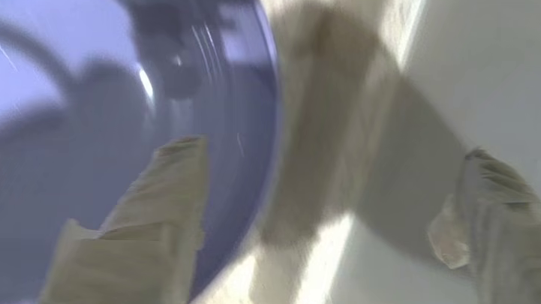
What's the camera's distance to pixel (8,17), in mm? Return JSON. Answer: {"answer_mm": 170}
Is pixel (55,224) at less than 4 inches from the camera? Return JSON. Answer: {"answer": false}
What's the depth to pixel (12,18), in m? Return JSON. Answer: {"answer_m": 0.170}
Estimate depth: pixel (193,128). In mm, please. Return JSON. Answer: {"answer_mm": 206}
